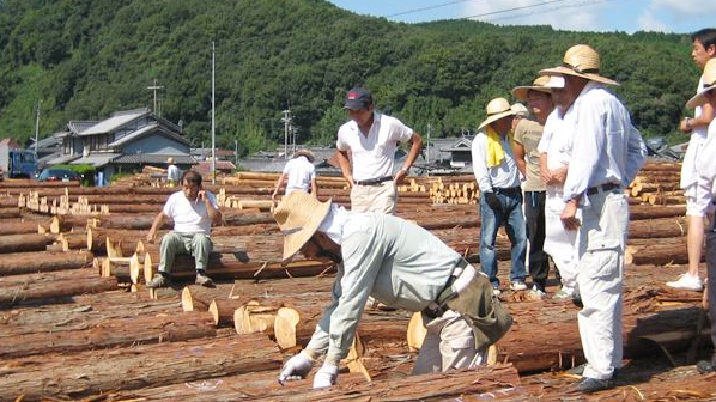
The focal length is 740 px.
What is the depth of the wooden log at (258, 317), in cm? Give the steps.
Endpoints: (232, 316), (276, 316)
Real size ≈ 30.6 cm
Size in pixels = 276 − 232 = 44 px
Depth = focal length × real size ÷ size in pixels = 740 × 30.6 ÷ 44 = 514.6 cm
